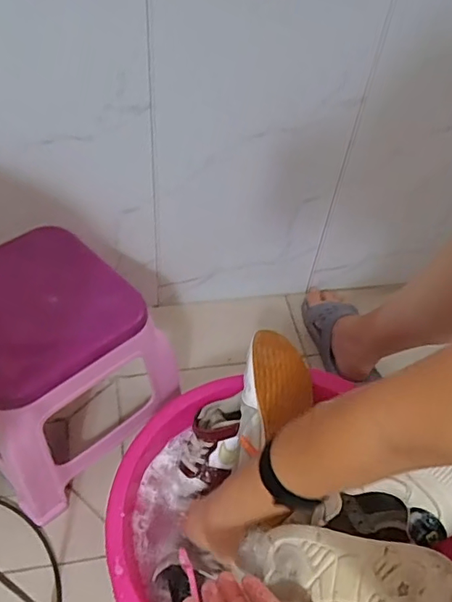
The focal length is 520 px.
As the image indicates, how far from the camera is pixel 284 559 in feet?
1.83

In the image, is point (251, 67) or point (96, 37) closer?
point (96, 37)

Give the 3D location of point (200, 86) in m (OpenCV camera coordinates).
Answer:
(-0.033, -0.270, 0.706)

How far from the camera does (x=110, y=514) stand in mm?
560

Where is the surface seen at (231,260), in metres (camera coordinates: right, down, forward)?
(0.009, -0.067, 0.956)

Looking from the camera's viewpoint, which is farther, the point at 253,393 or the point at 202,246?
the point at 202,246

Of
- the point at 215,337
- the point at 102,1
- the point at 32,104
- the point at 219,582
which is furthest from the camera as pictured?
the point at 215,337

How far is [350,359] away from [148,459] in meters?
0.39

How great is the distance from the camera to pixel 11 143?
0.73 meters

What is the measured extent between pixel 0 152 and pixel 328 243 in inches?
22.08

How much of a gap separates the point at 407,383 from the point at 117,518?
38.3 centimetres

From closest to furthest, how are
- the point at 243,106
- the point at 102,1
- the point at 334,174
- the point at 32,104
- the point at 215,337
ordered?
the point at 102,1, the point at 32,104, the point at 243,106, the point at 334,174, the point at 215,337

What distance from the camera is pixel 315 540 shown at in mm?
552

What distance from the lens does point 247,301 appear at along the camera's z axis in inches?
40.83

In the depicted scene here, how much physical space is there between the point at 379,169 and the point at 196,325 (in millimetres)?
427

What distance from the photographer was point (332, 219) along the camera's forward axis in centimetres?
93.3

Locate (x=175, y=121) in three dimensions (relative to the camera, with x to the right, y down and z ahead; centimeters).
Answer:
(-6.8, -23.5, 73.0)

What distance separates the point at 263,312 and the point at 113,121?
479 millimetres

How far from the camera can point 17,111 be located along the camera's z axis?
2.287 feet

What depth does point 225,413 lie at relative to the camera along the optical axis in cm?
68.1

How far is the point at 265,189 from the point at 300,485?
1.763ft

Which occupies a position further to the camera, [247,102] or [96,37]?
[247,102]

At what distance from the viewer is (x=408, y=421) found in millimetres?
327
